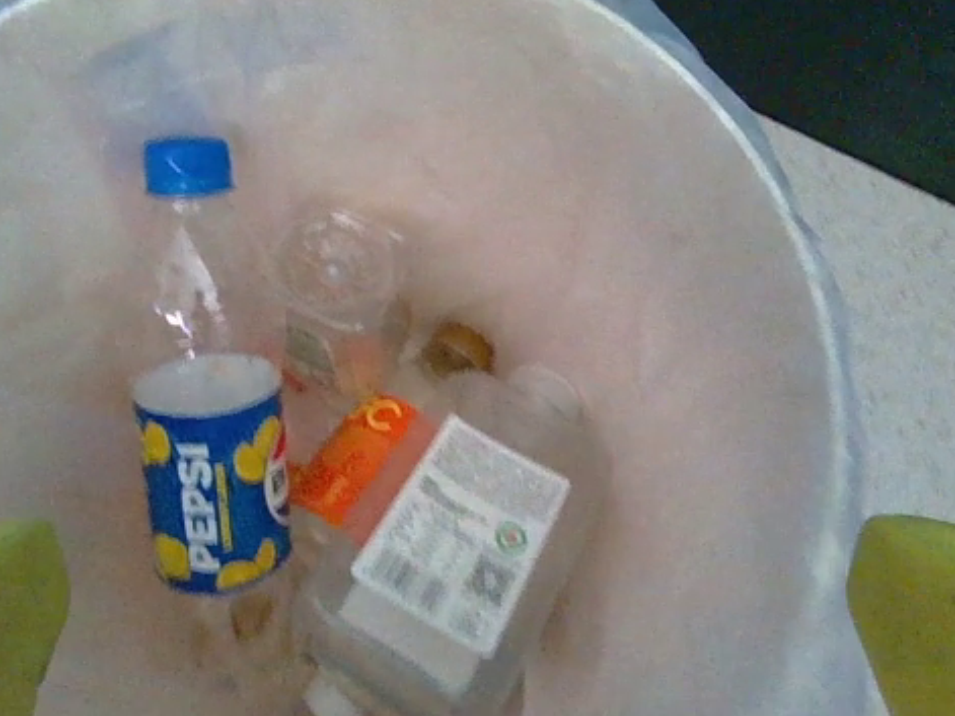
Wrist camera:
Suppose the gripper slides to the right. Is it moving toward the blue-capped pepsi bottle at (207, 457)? no
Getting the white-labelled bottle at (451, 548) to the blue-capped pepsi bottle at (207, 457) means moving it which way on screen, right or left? left
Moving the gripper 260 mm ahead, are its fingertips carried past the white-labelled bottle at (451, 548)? yes
